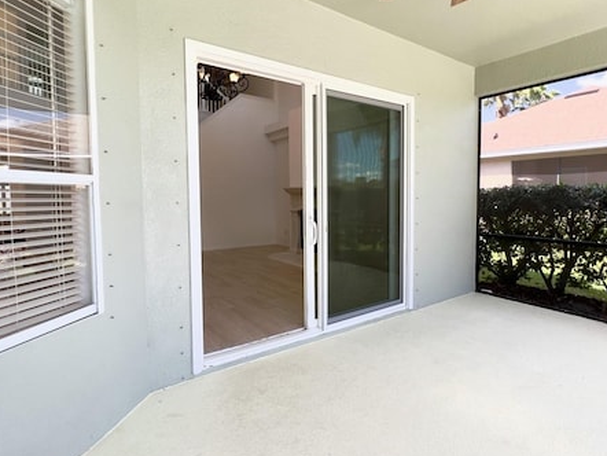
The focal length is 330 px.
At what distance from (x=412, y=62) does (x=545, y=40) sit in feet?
4.55

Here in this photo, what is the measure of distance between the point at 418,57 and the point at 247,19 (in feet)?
6.39

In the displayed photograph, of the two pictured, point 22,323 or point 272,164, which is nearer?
point 22,323

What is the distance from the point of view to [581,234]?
3.38 metres

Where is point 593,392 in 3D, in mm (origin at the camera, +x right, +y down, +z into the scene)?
(1903, 1064, 2055)

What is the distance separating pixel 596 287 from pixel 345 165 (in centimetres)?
302

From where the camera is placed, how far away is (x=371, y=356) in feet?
8.89

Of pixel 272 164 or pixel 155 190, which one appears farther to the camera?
pixel 272 164

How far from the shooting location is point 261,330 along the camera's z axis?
3.15 metres

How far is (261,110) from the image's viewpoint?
8.47 meters

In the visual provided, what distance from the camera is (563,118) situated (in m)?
3.39

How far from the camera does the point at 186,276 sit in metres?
2.38

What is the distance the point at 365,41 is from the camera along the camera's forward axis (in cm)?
305

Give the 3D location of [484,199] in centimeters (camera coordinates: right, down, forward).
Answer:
(240, -38, 414)

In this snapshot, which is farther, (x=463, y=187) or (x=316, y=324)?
(x=463, y=187)

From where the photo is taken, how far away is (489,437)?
68.3 inches

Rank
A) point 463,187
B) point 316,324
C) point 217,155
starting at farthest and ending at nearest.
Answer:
point 217,155
point 463,187
point 316,324

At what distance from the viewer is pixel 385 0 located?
256 cm

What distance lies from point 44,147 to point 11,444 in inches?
48.1

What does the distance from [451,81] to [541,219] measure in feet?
6.45

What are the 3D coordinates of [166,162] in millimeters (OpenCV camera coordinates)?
(-874, -437, 2255)

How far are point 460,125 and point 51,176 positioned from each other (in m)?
3.97

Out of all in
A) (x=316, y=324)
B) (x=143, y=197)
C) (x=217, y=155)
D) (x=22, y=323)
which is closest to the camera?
(x=22, y=323)
